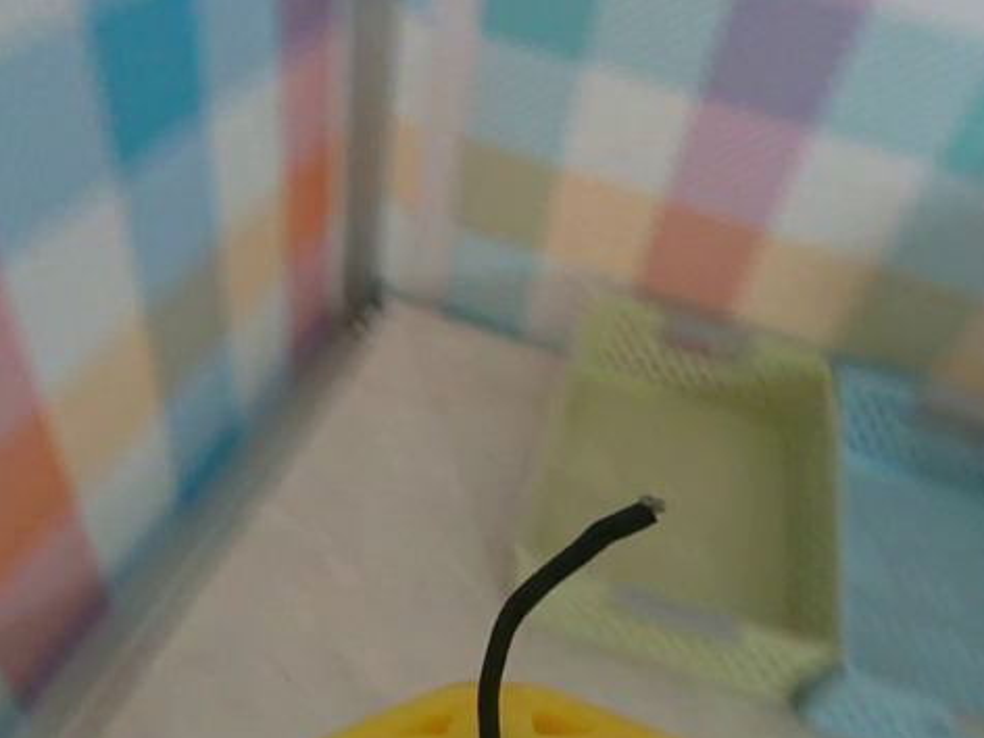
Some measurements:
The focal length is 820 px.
Looking at the green basket at 691,413, how wide is it? 8.9 inches.
From this vantage point, how far off is the green basket at 691,413? 28.6 inches.
